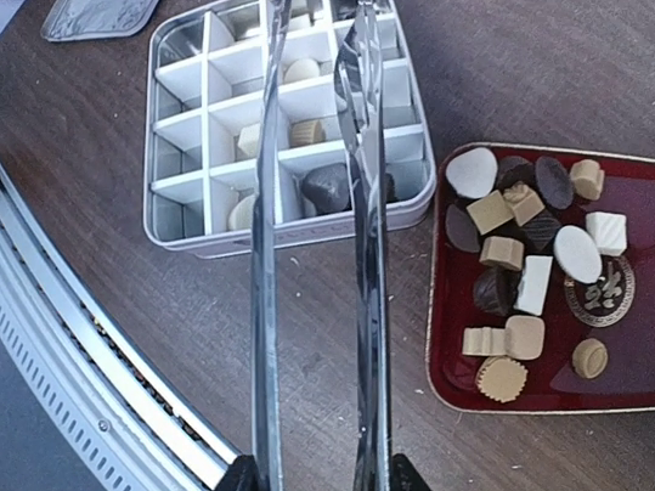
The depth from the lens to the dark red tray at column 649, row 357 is 218 millimeters.
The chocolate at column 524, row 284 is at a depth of 228 millimeters.
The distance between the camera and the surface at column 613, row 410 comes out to 204 millimeters.
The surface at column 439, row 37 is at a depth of 285 millimeters.
